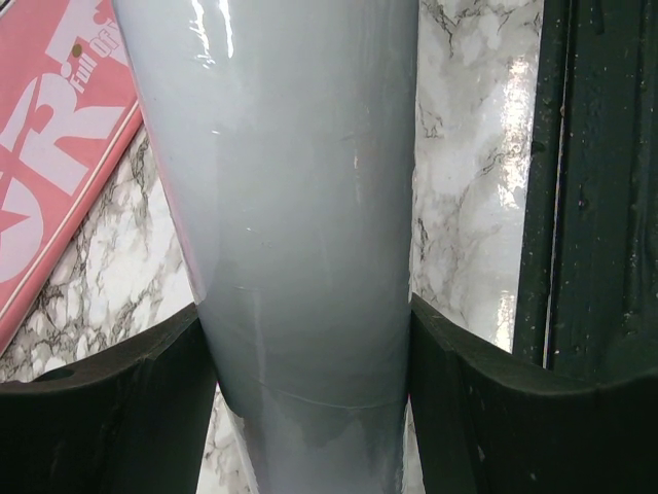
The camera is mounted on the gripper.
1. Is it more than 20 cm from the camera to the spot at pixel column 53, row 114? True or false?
true
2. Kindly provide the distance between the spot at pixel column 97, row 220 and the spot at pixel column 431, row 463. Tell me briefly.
33.7 cm
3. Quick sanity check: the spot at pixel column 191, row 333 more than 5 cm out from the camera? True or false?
true
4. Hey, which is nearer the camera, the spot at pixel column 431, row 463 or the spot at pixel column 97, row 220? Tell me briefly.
The spot at pixel column 431, row 463, it seems.
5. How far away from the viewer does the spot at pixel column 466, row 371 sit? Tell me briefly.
Depth: 8.0 cm.
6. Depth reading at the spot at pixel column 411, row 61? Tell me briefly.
Around 7.9 cm.
